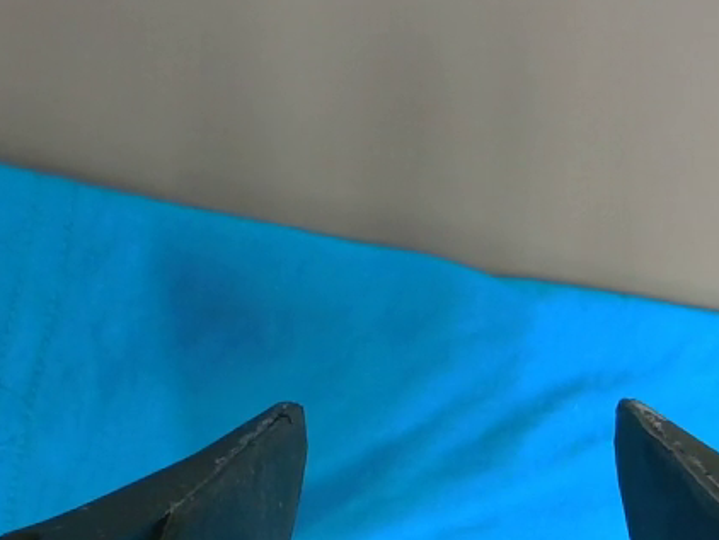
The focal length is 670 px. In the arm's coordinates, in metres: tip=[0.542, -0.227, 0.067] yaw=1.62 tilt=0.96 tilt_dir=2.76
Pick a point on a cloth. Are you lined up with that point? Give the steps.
Cloth: pixel (94, 331)
Spot straight below the gripper: (386, 399)
Error right in the picture ≈ -0.070 m
Error up in the picture ≈ 0.019 m
Picture right, in the arm's axes = (cos(yaw), sin(yaw)) = (cos(1.62), sin(1.62)) = (-0.049, 0.999)
Picture up, in the arm's axes = (-sin(yaw), cos(yaw)) = (-0.999, -0.049)
Move = error right × picture right + error up × picture up = -0.070 × (-0.049, 0.999) + 0.019 × (-0.999, -0.049) = (-0.016, -0.071) m
New position = tip + move = (0.542, -0.227) + (-0.016, -0.071) = (0.526, -0.298) m
Length of the move = √((-0.016)² + (-0.071)²) = 0.073 m
Lined up (within 0.02 m)? 0.073 ≥ 0.02, so no
